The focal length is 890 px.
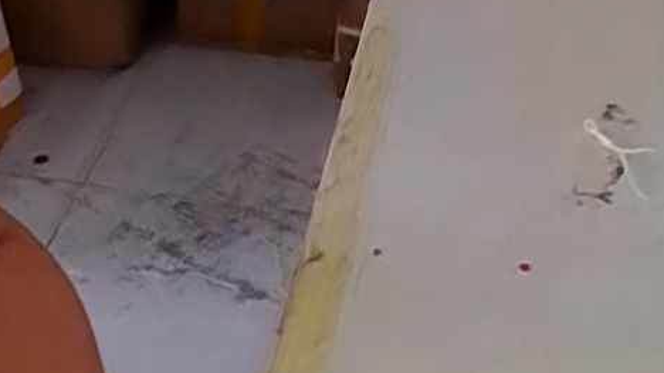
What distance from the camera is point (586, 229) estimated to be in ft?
1.163

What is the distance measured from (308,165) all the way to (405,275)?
1.177m

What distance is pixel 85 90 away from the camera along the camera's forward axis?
1.658 meters

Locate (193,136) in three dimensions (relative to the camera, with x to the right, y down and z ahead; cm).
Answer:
(-24.3, -8.6, 155.4)

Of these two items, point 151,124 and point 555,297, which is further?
point 151,124

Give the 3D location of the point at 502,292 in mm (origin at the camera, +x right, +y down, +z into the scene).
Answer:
(65, 41, 337)

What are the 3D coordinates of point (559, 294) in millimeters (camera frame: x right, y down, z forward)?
(86, 41, 335)

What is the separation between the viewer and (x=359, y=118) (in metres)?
0.394

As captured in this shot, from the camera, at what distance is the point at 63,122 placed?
159.6cm

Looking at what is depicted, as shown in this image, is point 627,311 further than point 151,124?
No

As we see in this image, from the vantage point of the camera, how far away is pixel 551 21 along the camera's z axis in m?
0.678

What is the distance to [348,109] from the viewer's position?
0.395 metres

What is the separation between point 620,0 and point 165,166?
1.011m

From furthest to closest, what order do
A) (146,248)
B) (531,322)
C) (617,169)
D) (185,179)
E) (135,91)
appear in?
(135,91), (185,179), (146,248), (617,169), (531,322)

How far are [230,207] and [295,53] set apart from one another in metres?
0.458

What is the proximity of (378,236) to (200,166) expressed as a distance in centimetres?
120.4

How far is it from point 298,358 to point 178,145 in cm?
127.2

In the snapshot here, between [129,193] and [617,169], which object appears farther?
[129,193]

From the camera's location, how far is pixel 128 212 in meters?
1.403

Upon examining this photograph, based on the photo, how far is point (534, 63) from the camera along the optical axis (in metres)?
0.768

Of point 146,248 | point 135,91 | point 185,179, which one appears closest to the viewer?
point 146,248

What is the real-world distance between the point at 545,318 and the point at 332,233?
0.277 ft

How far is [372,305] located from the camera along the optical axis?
318 millimetres
